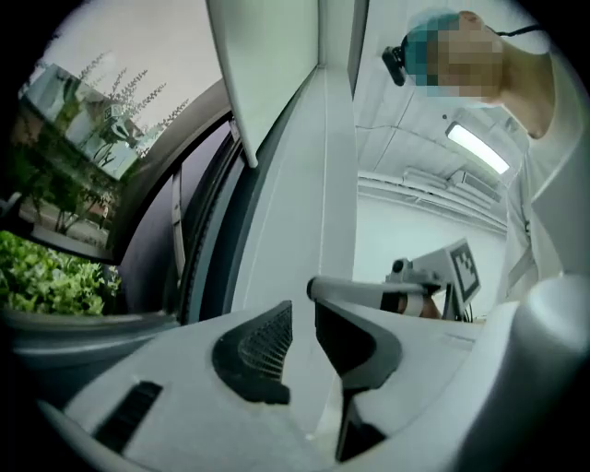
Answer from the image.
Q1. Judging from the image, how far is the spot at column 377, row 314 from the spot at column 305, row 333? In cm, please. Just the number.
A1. 21.0

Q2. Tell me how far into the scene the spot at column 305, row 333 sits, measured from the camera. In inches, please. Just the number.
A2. 8.7

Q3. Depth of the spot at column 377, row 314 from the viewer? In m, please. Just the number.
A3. 0.062

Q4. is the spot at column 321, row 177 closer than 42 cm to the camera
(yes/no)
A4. Yes.

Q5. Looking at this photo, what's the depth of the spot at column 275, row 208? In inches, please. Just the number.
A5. 12.0

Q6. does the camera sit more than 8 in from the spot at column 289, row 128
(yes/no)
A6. Yes.

